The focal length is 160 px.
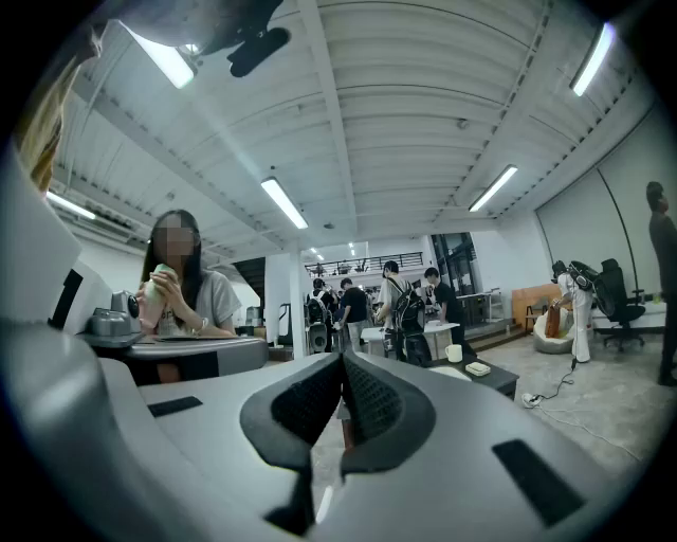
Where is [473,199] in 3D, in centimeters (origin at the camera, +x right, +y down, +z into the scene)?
(274.5, -156.2, 262.1)

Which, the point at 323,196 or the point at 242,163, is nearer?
the point at 242,163

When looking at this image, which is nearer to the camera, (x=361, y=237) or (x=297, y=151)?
(x=297, y=151)

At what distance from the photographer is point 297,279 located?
384.3 centimetres

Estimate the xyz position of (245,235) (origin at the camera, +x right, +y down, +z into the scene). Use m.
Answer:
(-2.257, -0.911, 3.398)

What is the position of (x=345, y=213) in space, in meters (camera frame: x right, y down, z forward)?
(0.070, -1.225, 3.106)

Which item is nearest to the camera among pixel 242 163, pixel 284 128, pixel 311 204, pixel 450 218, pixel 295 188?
pixel 284 128

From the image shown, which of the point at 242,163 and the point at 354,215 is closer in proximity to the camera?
the point at 242,163

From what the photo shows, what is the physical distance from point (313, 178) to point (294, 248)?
217.1cm

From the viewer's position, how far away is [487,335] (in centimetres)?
276.9

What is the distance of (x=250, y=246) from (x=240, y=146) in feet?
10.085

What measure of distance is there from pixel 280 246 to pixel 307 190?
2040 mm

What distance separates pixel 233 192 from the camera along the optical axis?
2.093m

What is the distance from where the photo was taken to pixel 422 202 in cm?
286.3

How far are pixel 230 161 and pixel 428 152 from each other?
8.560 feet

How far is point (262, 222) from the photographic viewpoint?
121.38 inches

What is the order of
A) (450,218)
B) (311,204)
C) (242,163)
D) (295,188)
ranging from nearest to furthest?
1. (242,163)
2. (295,188)
3. (311,204)
4. (450,218)

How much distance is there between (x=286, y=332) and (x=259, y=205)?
10.464 ft

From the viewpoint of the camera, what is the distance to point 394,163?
1.930 meters

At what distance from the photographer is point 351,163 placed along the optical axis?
1.917 metres

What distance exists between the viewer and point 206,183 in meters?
1.766

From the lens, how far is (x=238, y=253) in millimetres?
4264

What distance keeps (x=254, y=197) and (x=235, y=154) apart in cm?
88.4
